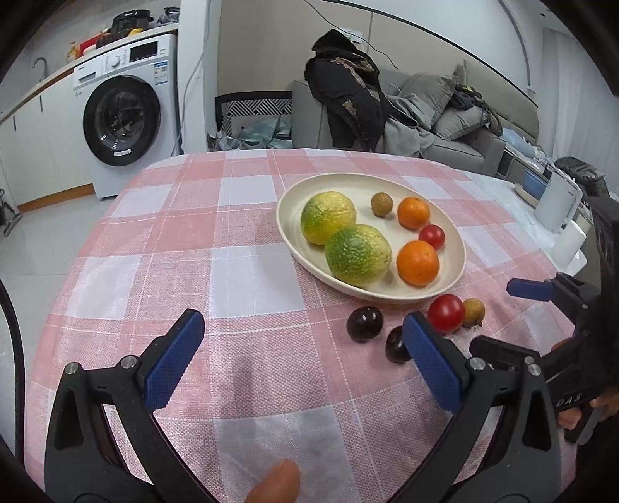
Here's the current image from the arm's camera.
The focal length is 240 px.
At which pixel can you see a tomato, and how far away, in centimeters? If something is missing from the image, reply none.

(431, 236), 21.2 centimeters

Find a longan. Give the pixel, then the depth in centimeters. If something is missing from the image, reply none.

(382, 204), 25.1 centimeters

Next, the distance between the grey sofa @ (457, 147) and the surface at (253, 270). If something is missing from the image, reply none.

approximately 144.2 centimeters

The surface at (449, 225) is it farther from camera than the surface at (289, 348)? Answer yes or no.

yes

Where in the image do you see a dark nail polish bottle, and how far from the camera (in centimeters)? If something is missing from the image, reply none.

none

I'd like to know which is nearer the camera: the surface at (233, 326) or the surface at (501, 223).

the surface at (233, 326)

